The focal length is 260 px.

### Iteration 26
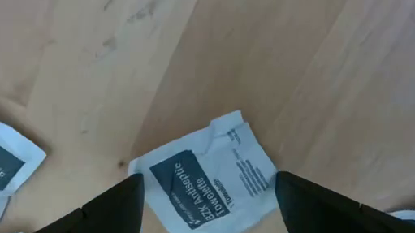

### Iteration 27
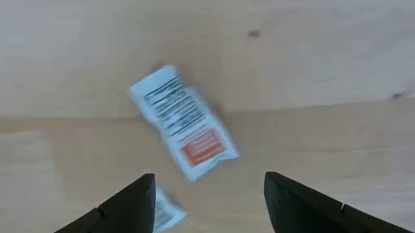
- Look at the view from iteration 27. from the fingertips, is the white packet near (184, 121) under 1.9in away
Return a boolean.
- true
